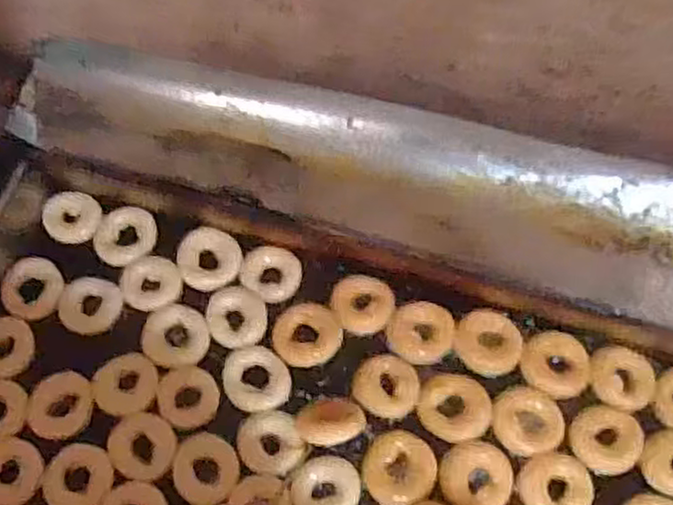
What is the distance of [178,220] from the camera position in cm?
85.5

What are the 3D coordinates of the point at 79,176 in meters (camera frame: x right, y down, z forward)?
(-0.317, -0.091, 0.846)

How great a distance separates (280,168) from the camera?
0.82 meters

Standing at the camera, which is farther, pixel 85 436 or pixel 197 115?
pixel 197 115

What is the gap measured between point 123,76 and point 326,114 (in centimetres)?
24.0

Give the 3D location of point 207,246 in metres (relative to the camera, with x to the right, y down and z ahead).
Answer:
(-0.161, -0.004, 0.851)

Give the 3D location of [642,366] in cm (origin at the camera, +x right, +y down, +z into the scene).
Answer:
(33.7, 13.2, 81.8)

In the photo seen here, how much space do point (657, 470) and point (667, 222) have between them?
260 mm

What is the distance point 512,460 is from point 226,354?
1.089ft

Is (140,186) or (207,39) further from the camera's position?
(140,186)

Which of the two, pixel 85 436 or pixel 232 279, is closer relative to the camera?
pixel 85 436

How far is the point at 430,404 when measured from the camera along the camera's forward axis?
0.78m

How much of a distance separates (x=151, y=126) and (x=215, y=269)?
18.4 centimetres

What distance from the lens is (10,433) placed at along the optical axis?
729 millimetres

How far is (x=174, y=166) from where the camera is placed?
836 mm

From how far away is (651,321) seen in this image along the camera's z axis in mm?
762

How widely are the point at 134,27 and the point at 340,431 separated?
48.7 centimetres

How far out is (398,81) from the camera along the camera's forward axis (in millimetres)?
734

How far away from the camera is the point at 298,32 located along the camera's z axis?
2.347 feet

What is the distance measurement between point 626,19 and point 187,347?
1.726ft

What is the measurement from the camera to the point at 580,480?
29.24 inches
